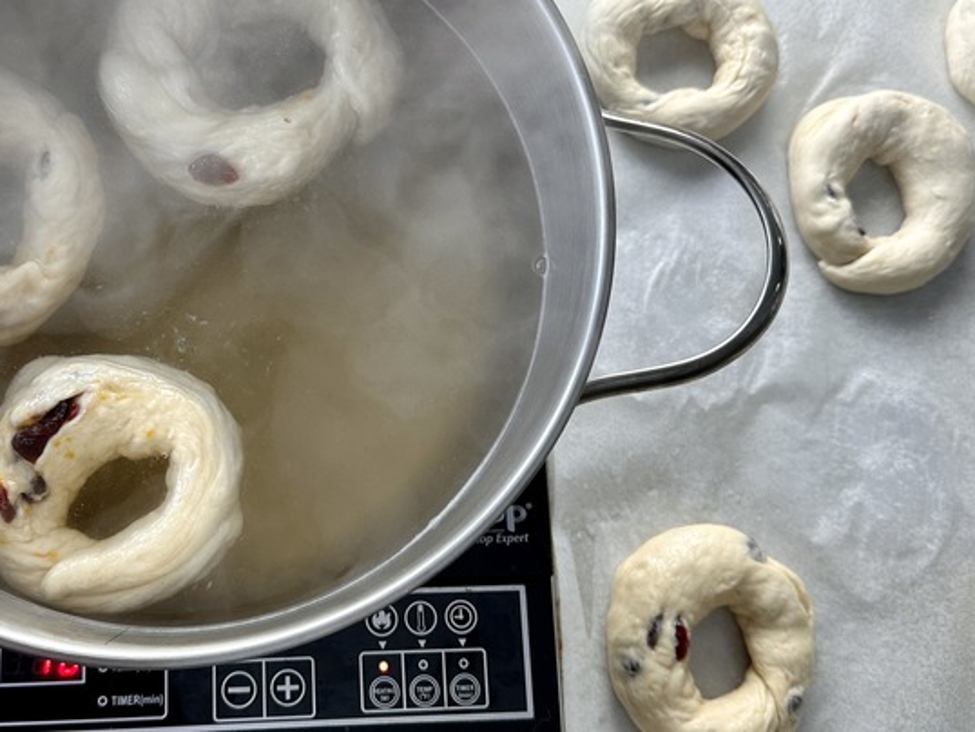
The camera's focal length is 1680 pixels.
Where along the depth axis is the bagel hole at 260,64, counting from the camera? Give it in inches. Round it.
24 inches
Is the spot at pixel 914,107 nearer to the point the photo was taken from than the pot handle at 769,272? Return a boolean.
false
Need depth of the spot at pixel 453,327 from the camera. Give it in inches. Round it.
24 inches
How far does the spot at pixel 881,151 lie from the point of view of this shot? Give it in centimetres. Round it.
69 centimetres
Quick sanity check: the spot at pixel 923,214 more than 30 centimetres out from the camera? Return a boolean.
true
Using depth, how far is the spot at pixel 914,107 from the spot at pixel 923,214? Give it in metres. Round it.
0.04 metres
